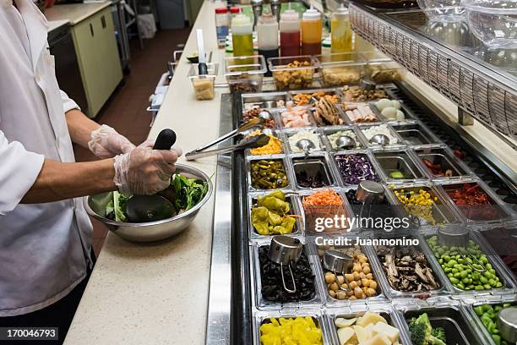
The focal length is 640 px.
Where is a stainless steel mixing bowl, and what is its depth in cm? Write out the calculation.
Position in the image: (148, 227)
Opposite edges: (95, 218), (209, 198)
Size in pixels = √((209 - 95)² + (218 - 198)²) = 116 px
Physical size ≈ 24.9 cm
Distance from the camera = focal length × physical size / size in pixels = 640 × 24.9 / 116 = 137.4 cm
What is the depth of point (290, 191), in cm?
156.8
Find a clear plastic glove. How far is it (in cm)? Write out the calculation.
Position in the image: (144, 169)
Opposite edges: (113, 181), (181, 154)
Size in pixels = √((181 - 113)² + (181 - 154)²) = 73 px
Physical size ≈ 14.9 cm
Distance from the camera = focal length × physical size / size in pixels = 640 × 14.9 / 73 = 130.6 cm
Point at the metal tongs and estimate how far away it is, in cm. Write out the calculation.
Position in the image: (231, 134)
Opposite edges: (185, 157), (263, 126)
Size in pixels = √((263 - 185)² + (157 - 126)²) = 84 px
Physical size ≈ 23.3 cm
Distance from the camera = focal length × physical size / size in pixels = 640 × 23.3 / 84 = 177.5 cm
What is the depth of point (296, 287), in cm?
128.6
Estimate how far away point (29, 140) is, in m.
1.399
